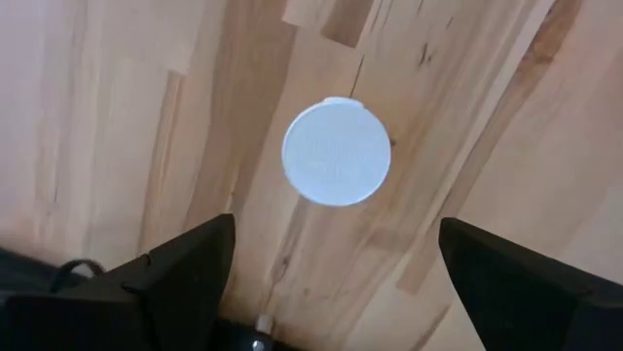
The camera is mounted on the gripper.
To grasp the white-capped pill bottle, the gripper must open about 4 cm.
